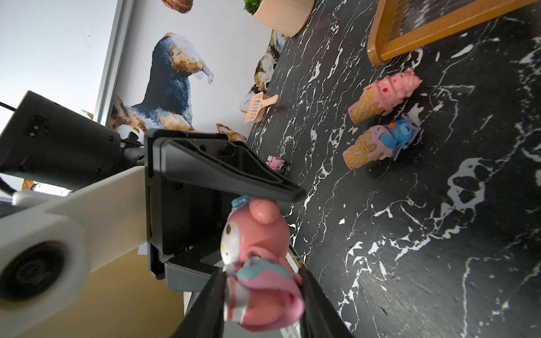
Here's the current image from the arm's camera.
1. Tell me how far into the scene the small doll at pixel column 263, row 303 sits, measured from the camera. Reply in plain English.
Looks like 7.3 cm.
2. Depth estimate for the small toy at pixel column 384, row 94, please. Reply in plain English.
21.2 cm or so.
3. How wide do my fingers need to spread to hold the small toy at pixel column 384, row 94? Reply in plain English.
3.6 cm wide.
